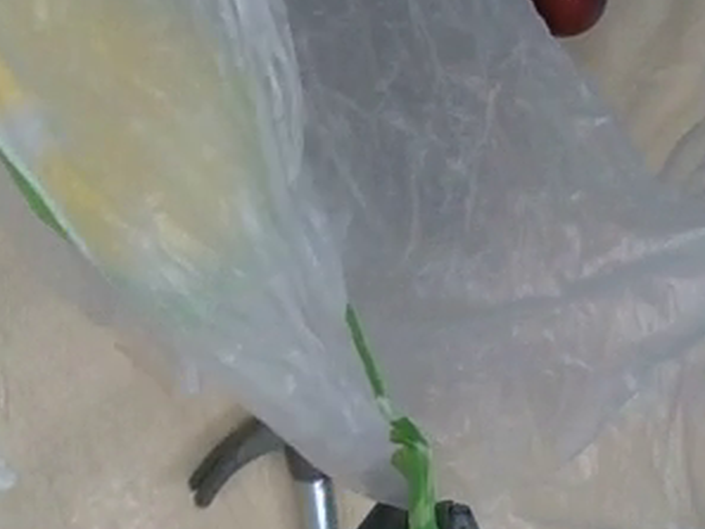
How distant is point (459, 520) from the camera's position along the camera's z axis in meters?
0.127

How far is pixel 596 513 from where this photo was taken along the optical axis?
0.299m

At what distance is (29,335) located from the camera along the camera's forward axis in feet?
0.865

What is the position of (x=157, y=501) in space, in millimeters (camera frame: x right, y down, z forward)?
(-52, 64, 279)

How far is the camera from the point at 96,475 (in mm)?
273

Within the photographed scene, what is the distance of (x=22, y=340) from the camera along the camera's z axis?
263mm

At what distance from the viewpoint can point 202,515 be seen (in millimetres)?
283

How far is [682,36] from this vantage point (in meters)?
0.307

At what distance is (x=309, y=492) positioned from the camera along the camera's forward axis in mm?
288

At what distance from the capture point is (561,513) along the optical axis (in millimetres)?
298
